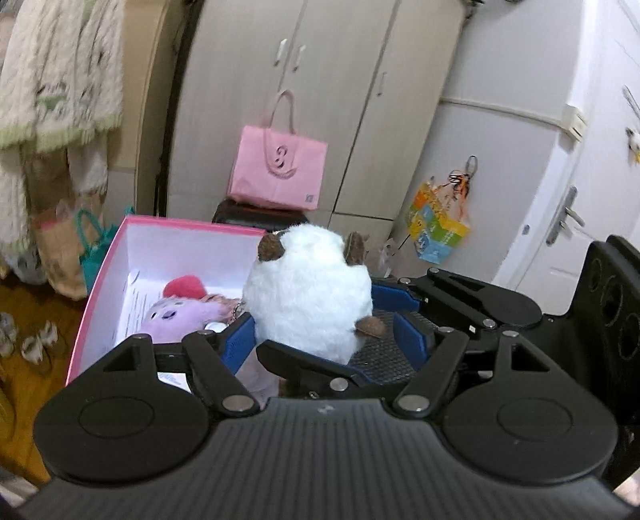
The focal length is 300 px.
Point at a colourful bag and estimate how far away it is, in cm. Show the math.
Position in the image: (279, 170)
Opposite edges: (240, 141), (325, 158)
Size in the image = sqrt((325 - 240)^2 + (158 - 141)^2) = 87 px
Real size: about 30.7 cm
Distance = focal length * real size / size in the image = 300 * 30.7 / 87 = 105.9 cm
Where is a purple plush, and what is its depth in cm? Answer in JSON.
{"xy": [172, 318], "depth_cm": 26.7}
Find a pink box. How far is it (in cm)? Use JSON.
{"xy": [152, 251], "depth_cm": 37.5}
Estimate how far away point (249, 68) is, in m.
0.89
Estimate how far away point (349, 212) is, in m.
1.33
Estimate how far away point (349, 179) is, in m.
1.24
